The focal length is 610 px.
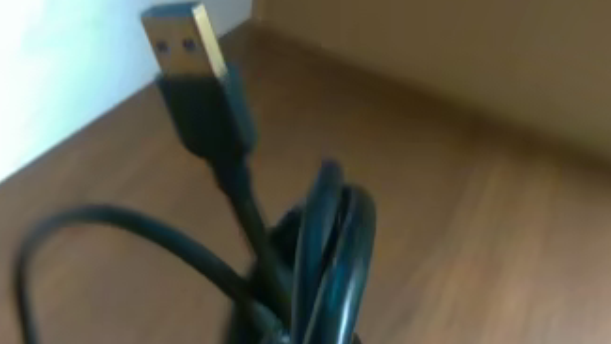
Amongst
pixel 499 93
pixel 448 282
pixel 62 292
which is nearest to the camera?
pixel 62 292

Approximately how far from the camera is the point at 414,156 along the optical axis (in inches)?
30.66

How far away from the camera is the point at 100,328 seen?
20.36 inches

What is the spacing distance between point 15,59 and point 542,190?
2.021ft

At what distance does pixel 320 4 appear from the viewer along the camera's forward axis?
94.4cm

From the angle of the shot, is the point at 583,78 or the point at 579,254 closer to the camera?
the point at 579,254

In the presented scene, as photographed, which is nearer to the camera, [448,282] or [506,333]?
[506,333]

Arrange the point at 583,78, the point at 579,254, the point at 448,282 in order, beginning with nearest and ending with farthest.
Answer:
the point at 448,282 → the point at 579,254 → the point at 583,78

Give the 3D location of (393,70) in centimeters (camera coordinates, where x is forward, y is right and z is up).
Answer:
(94.2, 13.8, 15.8)

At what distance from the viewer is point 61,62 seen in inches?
24.94

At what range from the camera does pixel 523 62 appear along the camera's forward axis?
0.85m

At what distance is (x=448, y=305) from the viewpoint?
0.59 meters

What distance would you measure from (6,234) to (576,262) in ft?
1.93

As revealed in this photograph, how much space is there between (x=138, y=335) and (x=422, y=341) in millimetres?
249

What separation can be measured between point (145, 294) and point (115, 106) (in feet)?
0.96

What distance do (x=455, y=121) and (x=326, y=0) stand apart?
10.86 inches

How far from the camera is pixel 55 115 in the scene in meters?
0.66

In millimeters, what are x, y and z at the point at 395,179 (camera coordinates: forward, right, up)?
(734, 109, -8)

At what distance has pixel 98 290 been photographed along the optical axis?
1.788 ft

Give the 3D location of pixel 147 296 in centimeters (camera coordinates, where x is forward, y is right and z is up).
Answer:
(55.0, -13.9, -10.9)

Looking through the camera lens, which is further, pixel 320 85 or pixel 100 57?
pixel 320 85

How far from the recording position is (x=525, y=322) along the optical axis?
59.3cm

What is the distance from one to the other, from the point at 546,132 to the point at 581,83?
3.42 inches
